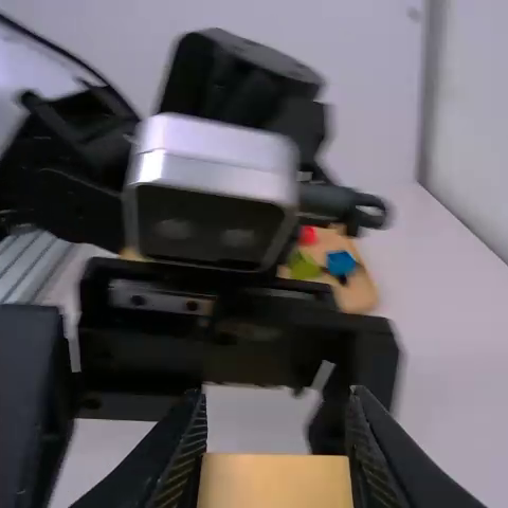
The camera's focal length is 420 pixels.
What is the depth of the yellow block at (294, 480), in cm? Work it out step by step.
Real span ≈ 3.1 cm
Edge pixels: (200, 480), (350, 480)
Span in pixels = 350 - 200 = 150 px
Depth = focal length × real span / span in pixels = 420 × 3.1 / 150 = 8.7 cm
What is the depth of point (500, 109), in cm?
59.1
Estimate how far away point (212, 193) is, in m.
0.103
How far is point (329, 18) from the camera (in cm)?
72.0
